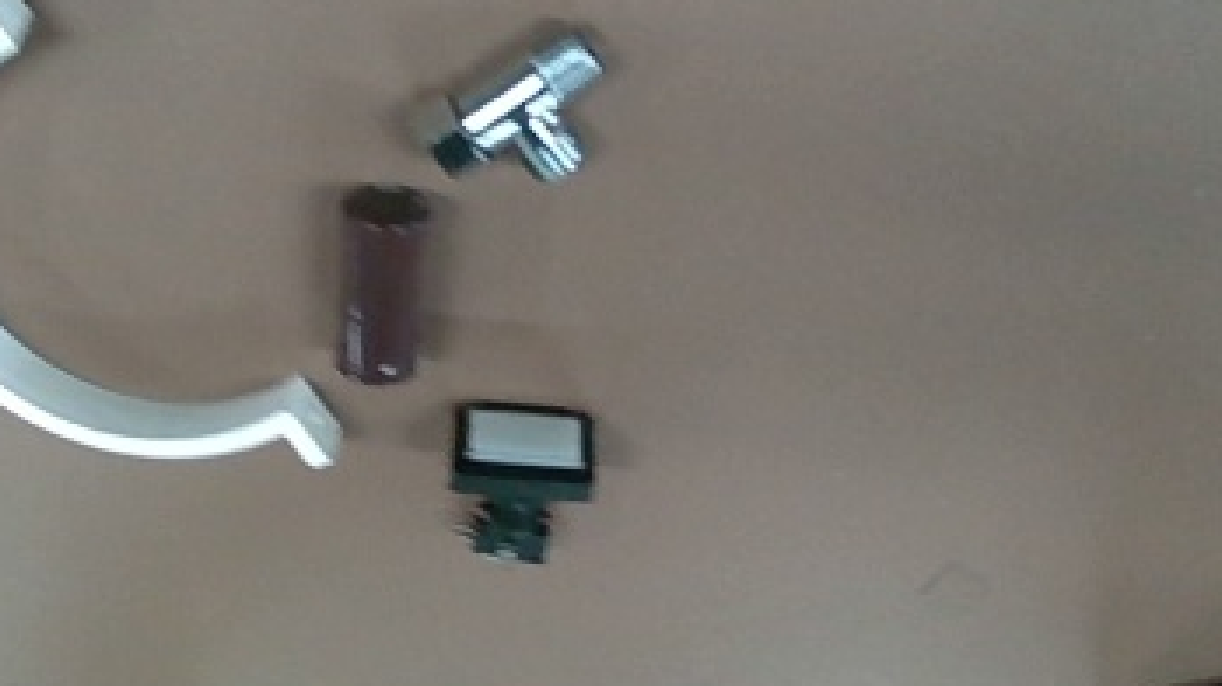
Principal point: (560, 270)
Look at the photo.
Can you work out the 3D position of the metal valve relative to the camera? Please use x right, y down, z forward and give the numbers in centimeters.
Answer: -1.2, -5.1, 41.6
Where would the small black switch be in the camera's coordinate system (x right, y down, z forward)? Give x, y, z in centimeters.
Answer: -1.4, 6.4, 46.9
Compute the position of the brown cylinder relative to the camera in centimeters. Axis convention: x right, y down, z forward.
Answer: -5.7, 0.5, 43.9
